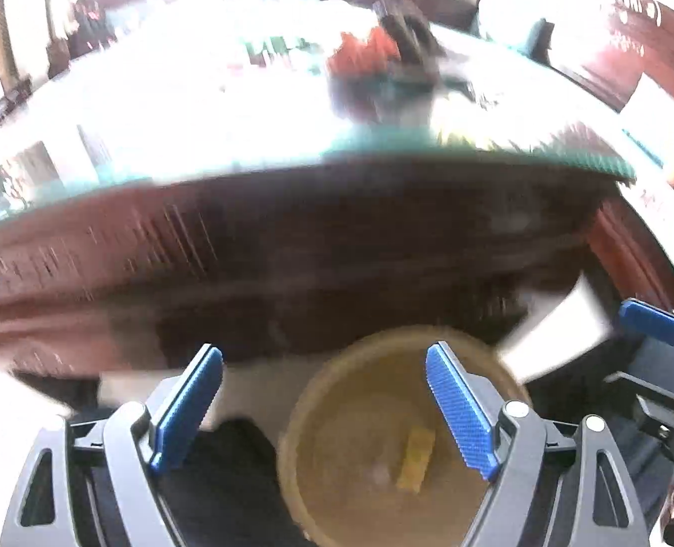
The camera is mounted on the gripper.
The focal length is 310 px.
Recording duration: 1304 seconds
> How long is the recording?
1304 seconds
> If I drew a straight line from the white paper seen at (554, 338) to the dark wood table seen at (273, 253), how long would it be?
approximately 25.8 inches
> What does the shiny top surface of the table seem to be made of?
Glass
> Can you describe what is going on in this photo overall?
A gripper with two jaws is held in front of a dark reddish-brown table with a shiny glass top. A round tan container sits below the table edge, and some blurry items, including something orange-red, are on top. The picture is blurred and very bright in places.
> From the camera's point of view, how much farther is the yellow scrap seen at (416, 461) than the spot at pixel (121, 334)?
approximately 5.8 inches
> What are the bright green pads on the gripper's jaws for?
The pads on the jaws are blue, not green, and they look like gripping surfaces.
